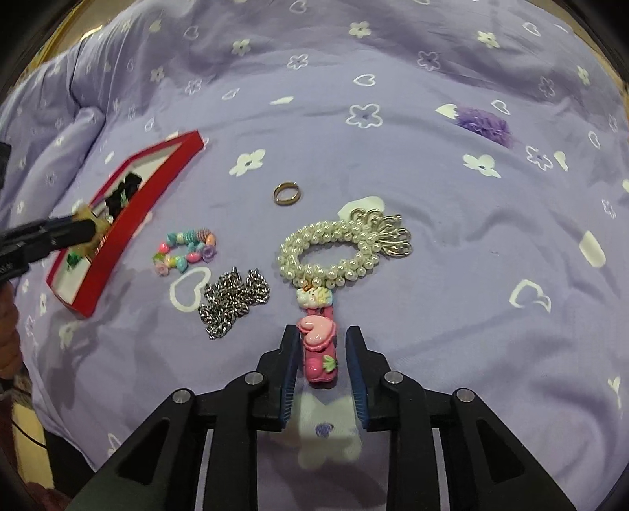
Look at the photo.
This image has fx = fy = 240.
Prompt: What's the distance between the point at <445, 332> and the point at <228, 200>, in centimeters?
Response: Approximately 20.4 centimetres.

Prompt: Relative to the camera, is the point at <445, 332> farther off than the point at <248, 402>? True or false?
Response: True.

Prompt: Please identify which of the point at <412, 188> and the point at <289, 349> is nearest the camera.
Response: The point at <289, 349>.

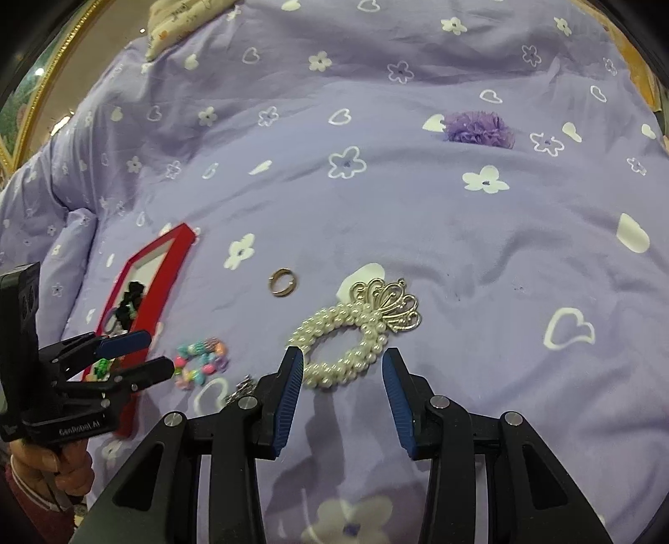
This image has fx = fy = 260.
Prompt: What's the distance between the point at <340, 250> and the point at <179, 232>, in centimeters?
Response: Approximately 24.2 centimetres.

Prompt: Relative to the camera, is the point at <407, 241> farther off than the point at <305, 417>? True or false?
Response: True.

Prompt: Please identify which of the point at <414, 311> and the point at <511, 347> is nearest the camera.
Response: The point at <511, 347>.

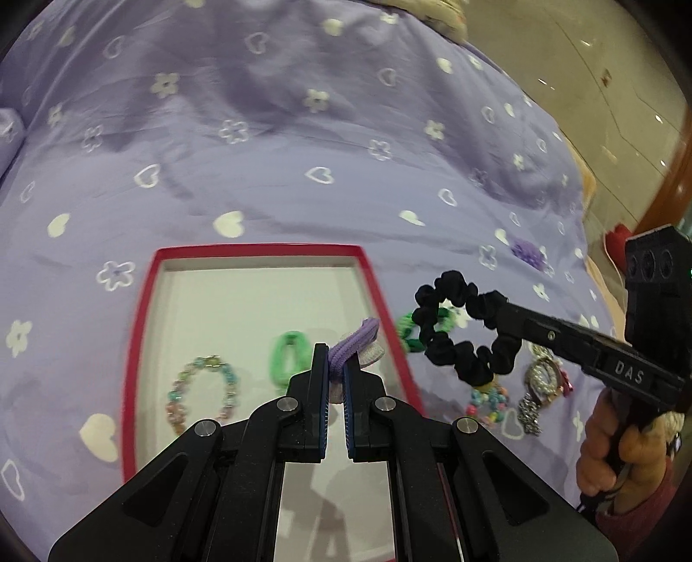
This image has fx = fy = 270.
Prompt: What's the distance between the point at <323, 292> and the point at <387, 122>, in centimeters?
Response: Approximately 35.3 centimetres.

Prompt: Relative to the camera, is the point at <323, 292> farther off than the point at <517, 116>? True or false?
Response: False.

Prompt: Please identify which of the point at <364, 109> and the point at <382, 405> is nearest the camera.
Response: The point at <382, 405>.

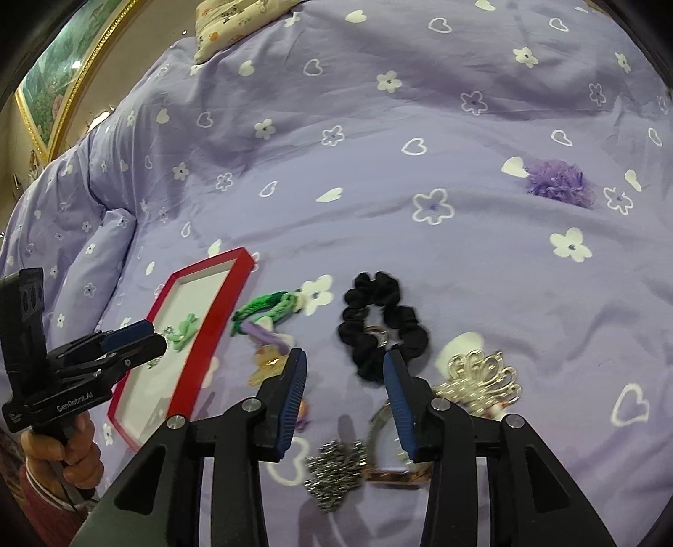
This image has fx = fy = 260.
Prompt: What's the distance between the point at <403, 231> and the point at <369, 188>, in centimeters?
Response: Approximately 9.5 centimetres.

Prompt: Relative to the camera, is the point at <404, 464> farther off than the point at <349, 73>? True or false?
Response: False.

Prompt: Please identify which of the point at <157, 126> and the point at <481, 375> is nearest the camera.
Response: The point at <481, 375>.

